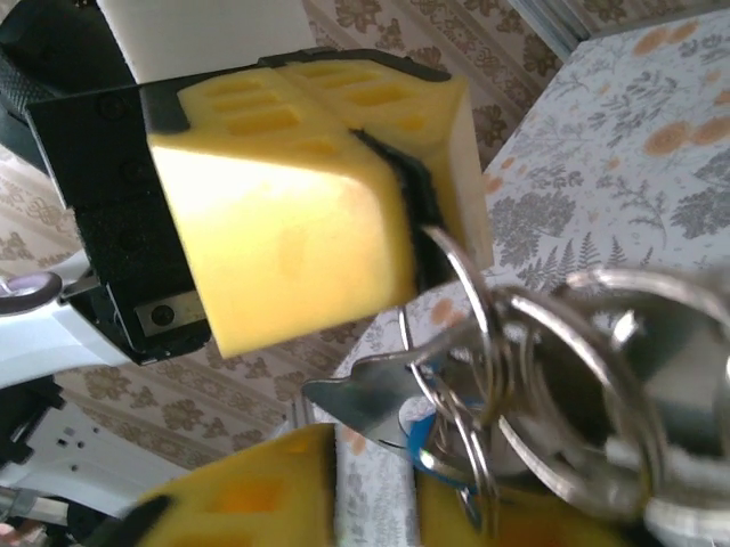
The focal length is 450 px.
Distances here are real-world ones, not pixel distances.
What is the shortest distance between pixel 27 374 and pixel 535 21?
770 millimetres

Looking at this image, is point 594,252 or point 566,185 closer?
point 594,252

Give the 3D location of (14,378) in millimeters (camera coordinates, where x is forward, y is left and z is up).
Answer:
(262, 211, -63)

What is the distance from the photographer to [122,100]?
10.1 centimetres

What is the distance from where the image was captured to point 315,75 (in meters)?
0.084

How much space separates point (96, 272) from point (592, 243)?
0.432 m

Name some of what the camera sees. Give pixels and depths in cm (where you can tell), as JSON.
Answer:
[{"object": "keyring", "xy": [548, 377]}, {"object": "keys", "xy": [424, 442], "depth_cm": 8.3}]

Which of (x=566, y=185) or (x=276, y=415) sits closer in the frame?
(x=566, y=185)

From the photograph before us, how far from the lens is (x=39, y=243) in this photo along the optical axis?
64.1 cm

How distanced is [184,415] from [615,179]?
74.9 cm

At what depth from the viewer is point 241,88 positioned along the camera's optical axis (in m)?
0.080

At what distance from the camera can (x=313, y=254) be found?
0.173ft

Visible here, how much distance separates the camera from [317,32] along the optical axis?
632 mm

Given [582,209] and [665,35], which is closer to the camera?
[582,209]

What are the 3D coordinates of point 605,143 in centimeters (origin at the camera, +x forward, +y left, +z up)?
(49.3, -26.4, 14.5)

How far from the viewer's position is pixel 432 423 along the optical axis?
0.277 feet

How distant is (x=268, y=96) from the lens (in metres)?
0.075

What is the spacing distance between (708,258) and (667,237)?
0.042 metres
